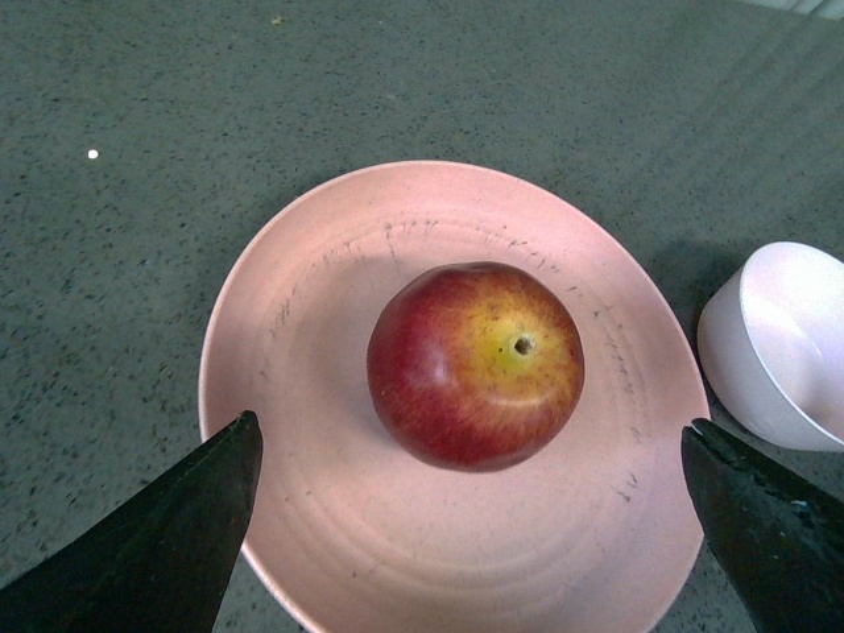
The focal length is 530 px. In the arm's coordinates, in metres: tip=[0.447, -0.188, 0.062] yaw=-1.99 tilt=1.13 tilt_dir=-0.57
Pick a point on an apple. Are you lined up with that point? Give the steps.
Apple: at (476, 350)
Where the gripper would land, going straight down: (344, 543)
Offset right in the picture ≈ 0.024 m
Offset up in the picture ≈ 0.048 m
Picture right, in the arm's axes = (cos(yaw), sin(yaw)) = (cos(-1.99), sin(-1.99)) = (-0.407, -0.913)
Picture up, in the arm's axes = (-sin(yaw), cos(yaw)) = (0.913, -0.407)
Move = offset right × picture right + offset up × picture up = 0.024 × (-0.407, -0.913) + 0.048 × (0.913, -0.407) = (0.034, -0.041) m
Target = tip + move = (0.447, -0.188) + (0.034, -0.041) = (0.481, -0.229) m
Length of the move = √(0.034² + (-0.041)²) = 0.053 m
Lined up (within 0.02 m)? 0.053 ≥ 0.02, so no
